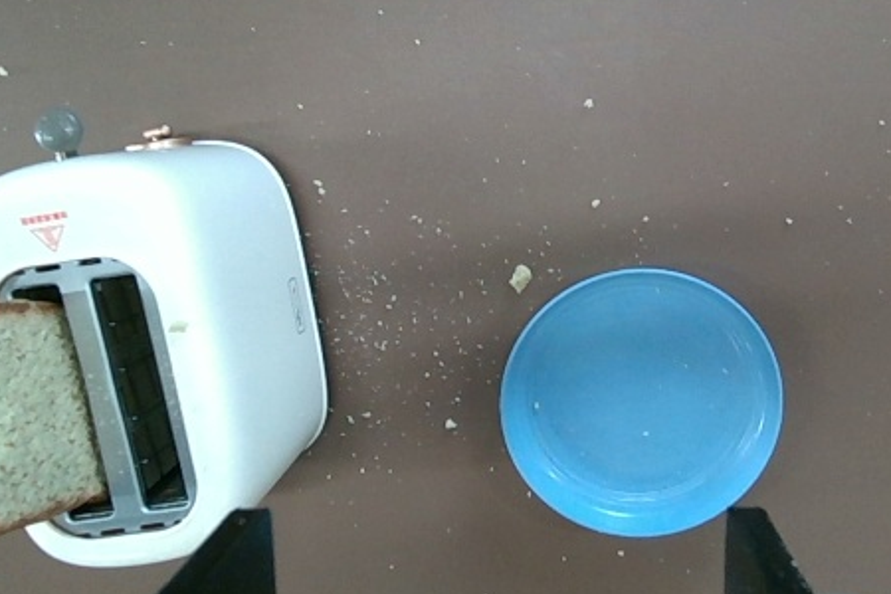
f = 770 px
If the gripper closed right now aiming at the toaster at pixel <163, 240>, on which side of the gripper, from the camera's view, would the toaster at pixel <163, 240> be left behind, left or right?
A: left
B: right
Answer: A: left
Taking x as the pixel column, increasing rightward, which object would argmin over x return: the slice at pixel <4, 458> or the toaster at pixel <163, 240>?
A: the toaster
B: the slice
Answer: B: the slice
Hand placement for shoving the slice at pixel <4, 458> away from the gripper: left or right side of it, from the camera's view?
A: right
B: left
Answer: A: right
Gust hitting the blue plate at pixel <644, 383> on its centre-facing side: would it move left or right in the photo?
A: right
B: left
Answer: A: right
